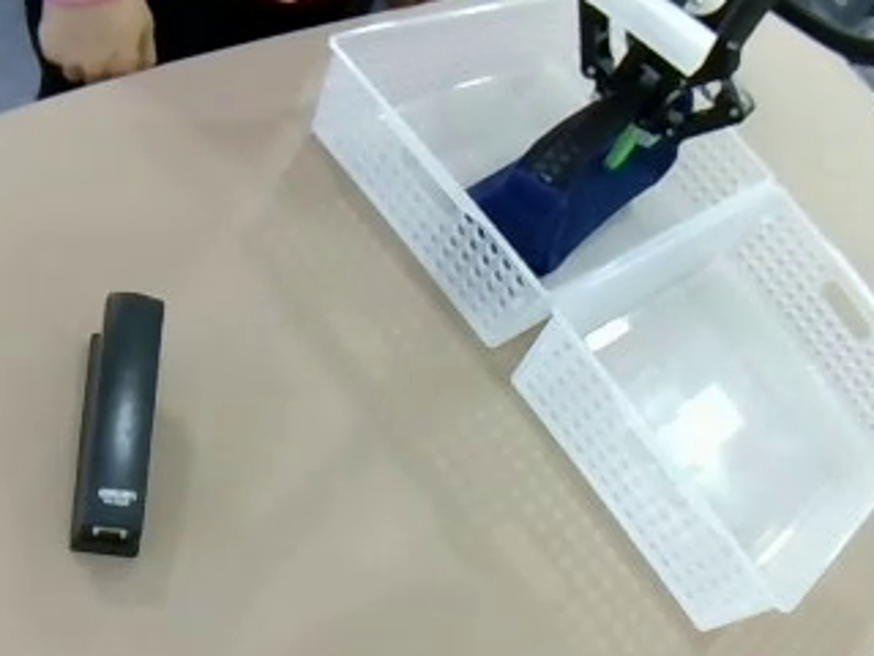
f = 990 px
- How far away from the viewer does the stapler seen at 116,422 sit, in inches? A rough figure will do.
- around 17 in
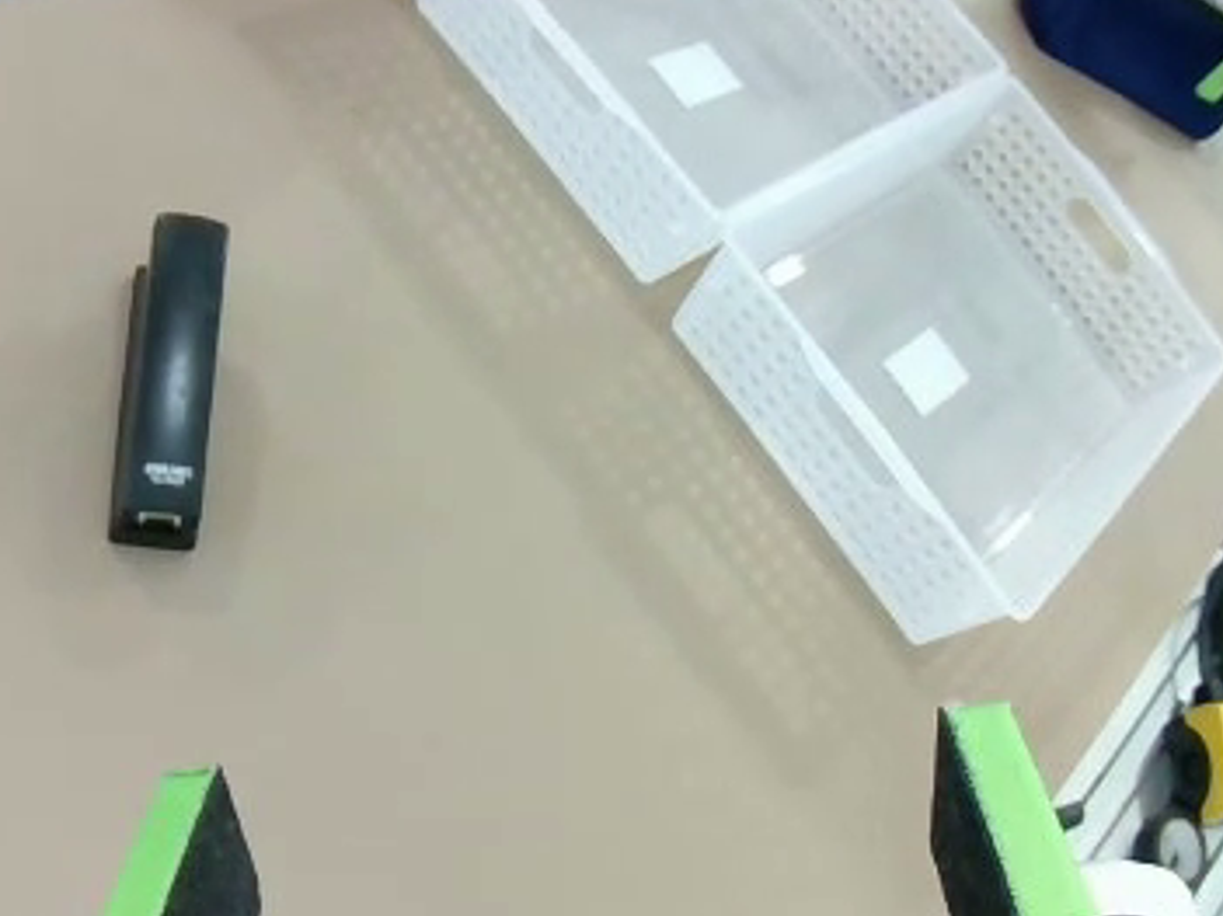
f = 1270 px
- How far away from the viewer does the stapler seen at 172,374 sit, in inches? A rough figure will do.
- around 17 in
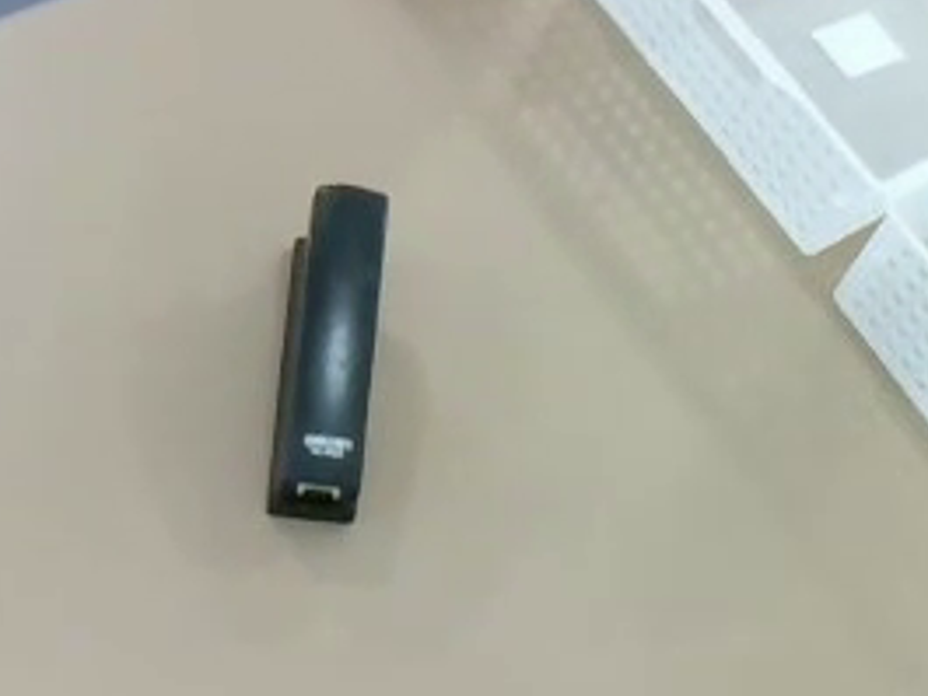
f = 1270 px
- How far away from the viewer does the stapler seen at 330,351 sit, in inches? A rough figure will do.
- around 17 in
